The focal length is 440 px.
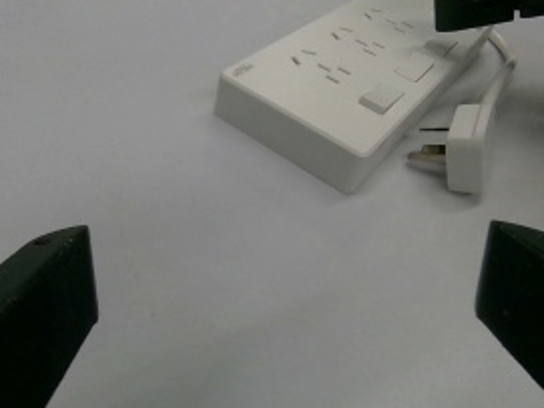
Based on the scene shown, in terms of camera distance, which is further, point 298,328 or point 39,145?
point 39,145

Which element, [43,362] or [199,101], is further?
[199,101]

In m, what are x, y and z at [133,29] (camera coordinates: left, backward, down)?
(0.091, -0.282, -0.114)

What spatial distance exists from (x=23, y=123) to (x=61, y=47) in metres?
0.073

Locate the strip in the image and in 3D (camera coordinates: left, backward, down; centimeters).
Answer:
(338,97), at (-3.3, -22.5, -5.4)

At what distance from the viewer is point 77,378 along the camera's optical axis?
5.25 inches

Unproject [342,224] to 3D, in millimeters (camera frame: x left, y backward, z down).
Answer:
(-31, -201, 9)

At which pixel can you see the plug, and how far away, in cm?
[458,143], 21.1 cm

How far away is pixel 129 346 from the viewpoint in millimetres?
144

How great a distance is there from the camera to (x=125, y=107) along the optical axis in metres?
0.228

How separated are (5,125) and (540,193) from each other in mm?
278

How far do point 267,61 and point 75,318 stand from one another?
0.185 metres

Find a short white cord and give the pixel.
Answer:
(502, 85)

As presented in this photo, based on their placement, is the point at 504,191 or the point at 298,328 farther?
the point at 504,191

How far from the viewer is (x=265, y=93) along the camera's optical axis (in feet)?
0.711

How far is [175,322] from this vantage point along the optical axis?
0.503 ft

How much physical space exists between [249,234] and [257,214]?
12 millimetres

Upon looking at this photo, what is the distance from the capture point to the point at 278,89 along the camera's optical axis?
0.220 m

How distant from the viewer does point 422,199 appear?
8.74 inches

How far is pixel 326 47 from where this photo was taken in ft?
0.845
